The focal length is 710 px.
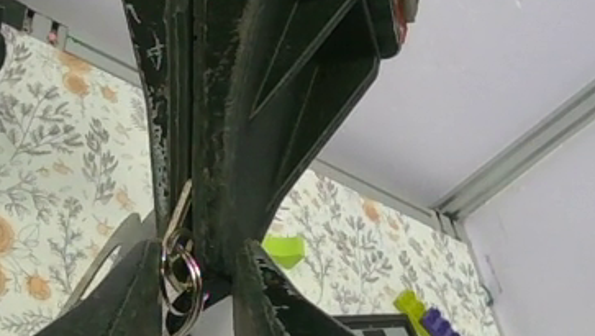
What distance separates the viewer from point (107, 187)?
62.7cm

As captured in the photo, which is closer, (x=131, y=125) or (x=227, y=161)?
(x=227, y=161)

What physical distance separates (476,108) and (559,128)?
11.5 cm

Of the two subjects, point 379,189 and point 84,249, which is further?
point 379,189

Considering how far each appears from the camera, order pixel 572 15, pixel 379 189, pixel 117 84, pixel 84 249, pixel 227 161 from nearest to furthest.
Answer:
pixel 227 161 < pixel 84 249 < pixel 117 84 < pixel 572 15 < pixel 379 189

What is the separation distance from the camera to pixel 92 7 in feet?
2.58

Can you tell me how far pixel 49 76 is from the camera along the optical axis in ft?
2.19

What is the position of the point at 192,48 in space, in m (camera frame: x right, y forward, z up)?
(-0.023, 0.152, 0.026)

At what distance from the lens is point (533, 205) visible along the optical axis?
1002 mm

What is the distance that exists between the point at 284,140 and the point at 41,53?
57.6 cm

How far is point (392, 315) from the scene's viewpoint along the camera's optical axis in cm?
75.9

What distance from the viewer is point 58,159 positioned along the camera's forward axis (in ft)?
2.00

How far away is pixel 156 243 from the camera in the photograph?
139mm

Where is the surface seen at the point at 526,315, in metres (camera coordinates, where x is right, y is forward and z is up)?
(0.286, 0.946, -0.187)

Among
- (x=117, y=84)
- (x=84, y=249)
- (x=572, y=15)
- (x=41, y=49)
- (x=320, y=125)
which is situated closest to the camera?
(x=320, y=125)

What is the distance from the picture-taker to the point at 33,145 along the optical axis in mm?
600

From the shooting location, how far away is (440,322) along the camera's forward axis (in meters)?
0.81

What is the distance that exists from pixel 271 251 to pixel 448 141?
400mm

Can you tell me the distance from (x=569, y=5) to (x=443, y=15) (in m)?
0.15

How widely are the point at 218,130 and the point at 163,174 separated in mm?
17

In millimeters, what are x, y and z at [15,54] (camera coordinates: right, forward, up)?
(-274, 657, 110)

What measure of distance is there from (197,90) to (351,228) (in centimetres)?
71.2
